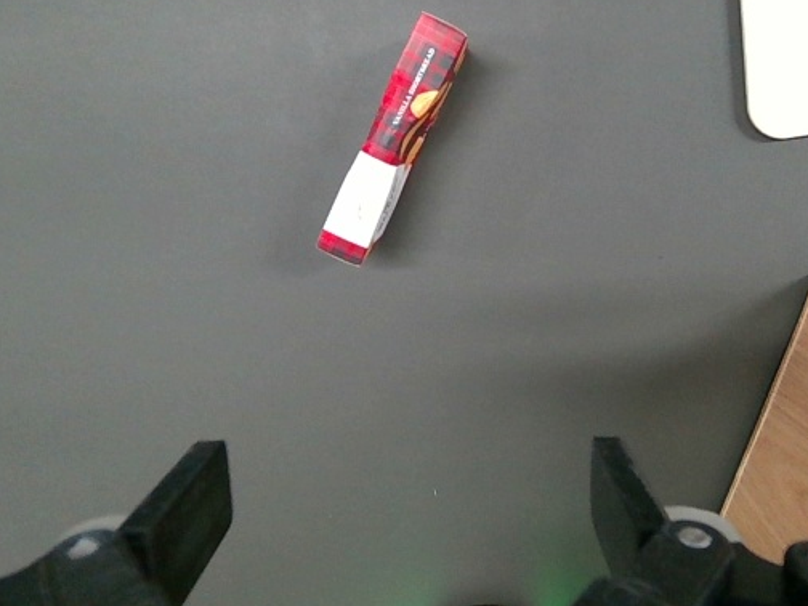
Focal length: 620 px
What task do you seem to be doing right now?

I seem to be reaching toward a small packaged item on a grey surface, probably to pick it up.

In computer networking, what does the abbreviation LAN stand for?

Local area network

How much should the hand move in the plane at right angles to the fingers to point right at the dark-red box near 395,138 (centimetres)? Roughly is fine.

Left: 3cm, then up: 8cm

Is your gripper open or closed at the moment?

It is open.

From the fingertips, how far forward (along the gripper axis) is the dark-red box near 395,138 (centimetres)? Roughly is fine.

35cm

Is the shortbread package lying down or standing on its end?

The shortbread package is lying down on its side.

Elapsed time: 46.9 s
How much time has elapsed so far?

46.9 seconds have elapsed.

